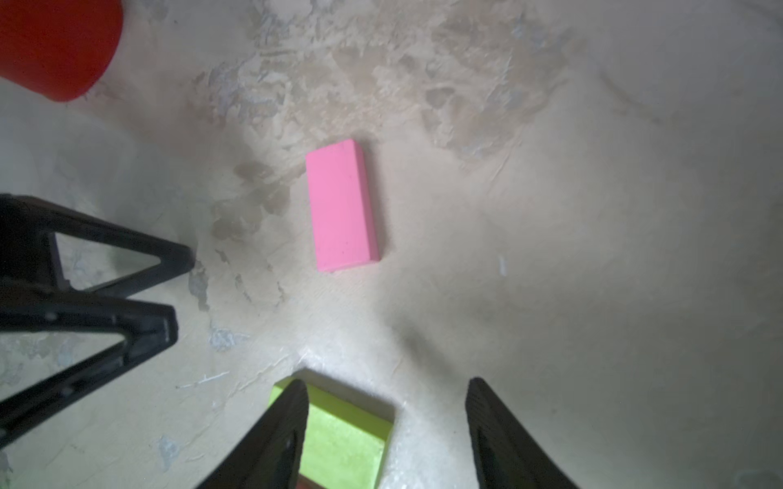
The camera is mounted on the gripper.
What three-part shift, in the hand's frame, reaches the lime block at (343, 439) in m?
0.020 metres left, then 0.042 metres down, then 0.011 metres forward
